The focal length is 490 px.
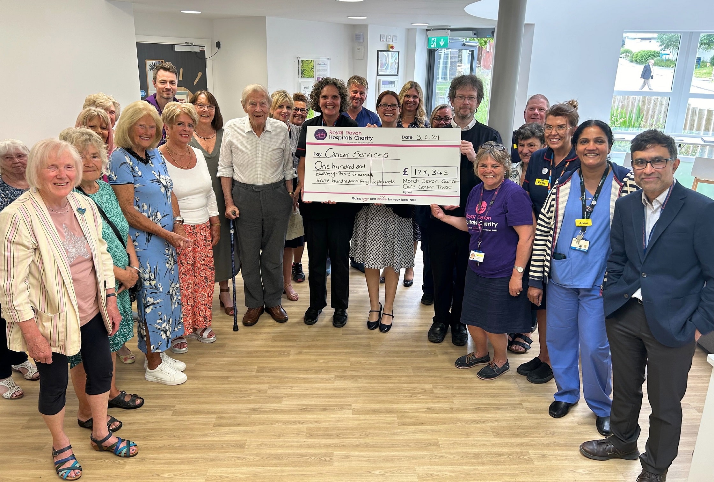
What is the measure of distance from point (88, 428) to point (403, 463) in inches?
69.2

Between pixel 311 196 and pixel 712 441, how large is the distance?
2.69m

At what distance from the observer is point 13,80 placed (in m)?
3.73

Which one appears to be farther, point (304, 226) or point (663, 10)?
point (663, 10)

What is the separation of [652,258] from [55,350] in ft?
8.75

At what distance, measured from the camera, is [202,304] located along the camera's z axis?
3.60 meters

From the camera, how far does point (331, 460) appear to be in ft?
8.23

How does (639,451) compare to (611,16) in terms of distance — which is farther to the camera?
(611,16)

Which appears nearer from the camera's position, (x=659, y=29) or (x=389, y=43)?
(x=659, y=29)

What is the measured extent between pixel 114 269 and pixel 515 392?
8.23ft

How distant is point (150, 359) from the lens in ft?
10.5

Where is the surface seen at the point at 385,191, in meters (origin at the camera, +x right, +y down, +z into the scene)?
(0.21, -0.36, 3.55)

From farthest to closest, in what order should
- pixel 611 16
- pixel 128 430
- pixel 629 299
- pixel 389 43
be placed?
pixel 389 43 > pixel 611 16 > pixel 128 430 > pixel 629 299

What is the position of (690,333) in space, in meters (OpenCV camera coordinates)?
(1.42, 0.39, 2.07)

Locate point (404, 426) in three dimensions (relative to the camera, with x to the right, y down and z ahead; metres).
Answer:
(0.27, 1.06, 2.79)

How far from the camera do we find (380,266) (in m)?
3.81

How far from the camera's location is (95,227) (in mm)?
2295

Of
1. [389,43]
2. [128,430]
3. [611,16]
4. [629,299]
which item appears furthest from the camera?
[389,43]

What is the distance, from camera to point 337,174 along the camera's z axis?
3.60 meters

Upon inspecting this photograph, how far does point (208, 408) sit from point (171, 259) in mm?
951

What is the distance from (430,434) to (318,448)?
2.06 feet

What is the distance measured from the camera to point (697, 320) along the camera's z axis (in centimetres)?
205

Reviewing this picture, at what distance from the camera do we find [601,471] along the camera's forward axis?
2453mm
